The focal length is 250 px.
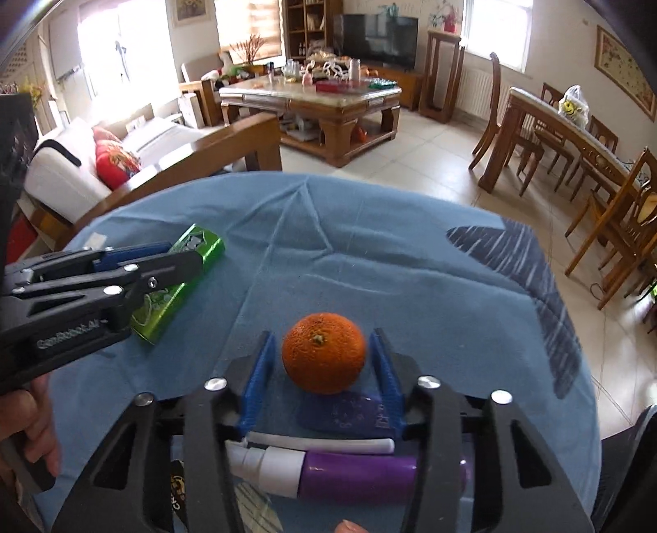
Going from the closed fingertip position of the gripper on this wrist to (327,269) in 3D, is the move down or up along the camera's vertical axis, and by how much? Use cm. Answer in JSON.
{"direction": "up", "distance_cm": 4.0}

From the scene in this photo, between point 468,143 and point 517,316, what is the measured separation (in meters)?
2.536

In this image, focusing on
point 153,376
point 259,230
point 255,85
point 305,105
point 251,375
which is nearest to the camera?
point 251,375

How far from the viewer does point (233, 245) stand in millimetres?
155

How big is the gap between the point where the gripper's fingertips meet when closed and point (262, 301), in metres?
0.040

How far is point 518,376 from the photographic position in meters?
0.100

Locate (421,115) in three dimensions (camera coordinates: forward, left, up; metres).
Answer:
(2.236, -1.105, 1.775)

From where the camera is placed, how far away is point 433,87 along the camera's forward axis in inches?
81.99

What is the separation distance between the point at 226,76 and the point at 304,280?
10.459ft

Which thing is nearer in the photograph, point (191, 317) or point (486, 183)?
point (191, 317)

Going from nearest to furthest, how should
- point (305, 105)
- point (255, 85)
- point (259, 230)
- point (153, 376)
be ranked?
point (153, 376) < point (259, 230) < point (305, 105) < point (255, 85)

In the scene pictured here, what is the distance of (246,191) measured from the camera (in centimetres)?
18.5

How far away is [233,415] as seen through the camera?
0.218ft

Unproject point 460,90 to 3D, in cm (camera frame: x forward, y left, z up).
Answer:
(200.6, -160.8, 214.7)

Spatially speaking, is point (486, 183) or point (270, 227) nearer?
point (270, 227)

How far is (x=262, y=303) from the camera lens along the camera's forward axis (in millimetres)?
133

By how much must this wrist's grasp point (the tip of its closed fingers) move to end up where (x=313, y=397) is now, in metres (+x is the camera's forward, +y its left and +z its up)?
(-0.023, 0.005, -0.019)

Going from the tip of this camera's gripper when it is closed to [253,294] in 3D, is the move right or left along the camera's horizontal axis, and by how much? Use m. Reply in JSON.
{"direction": "left", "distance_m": 0.039}

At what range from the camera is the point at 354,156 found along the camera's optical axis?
5.276 ft

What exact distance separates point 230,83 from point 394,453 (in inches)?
124.96

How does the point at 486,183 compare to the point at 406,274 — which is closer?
the point at 406,274

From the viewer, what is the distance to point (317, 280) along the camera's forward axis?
141 mm

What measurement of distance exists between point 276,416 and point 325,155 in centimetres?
166.3

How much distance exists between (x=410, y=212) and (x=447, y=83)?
121.35 inches

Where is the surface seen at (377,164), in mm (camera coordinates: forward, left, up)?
(1549, -367, 743)

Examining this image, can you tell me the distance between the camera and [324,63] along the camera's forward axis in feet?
5.055

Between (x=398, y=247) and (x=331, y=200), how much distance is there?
59 mm
